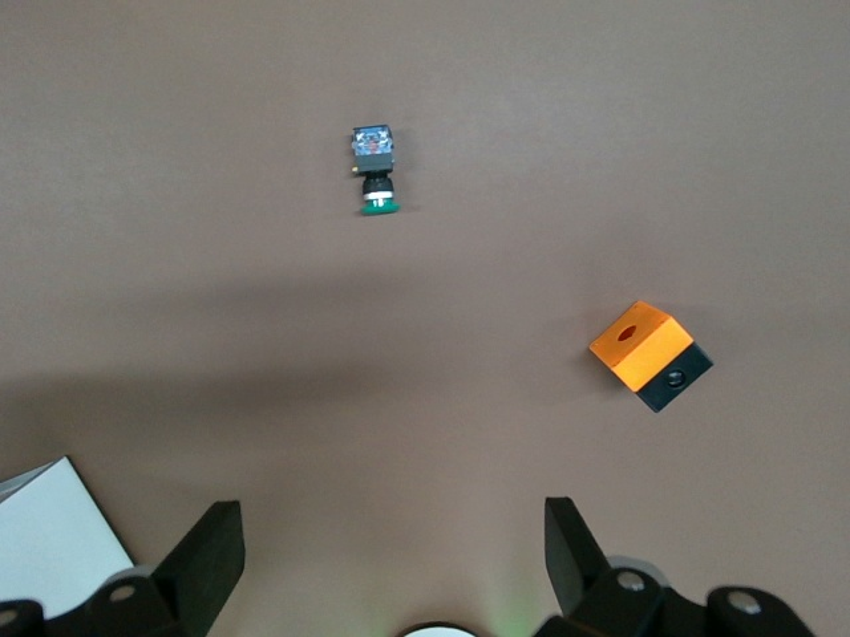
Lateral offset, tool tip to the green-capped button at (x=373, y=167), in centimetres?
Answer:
3.6 centimetres to the left
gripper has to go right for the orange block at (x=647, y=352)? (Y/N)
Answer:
Y
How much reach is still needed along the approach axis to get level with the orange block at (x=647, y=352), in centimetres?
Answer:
30.2 centimetres
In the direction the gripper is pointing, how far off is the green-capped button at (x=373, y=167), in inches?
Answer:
13.1 inches
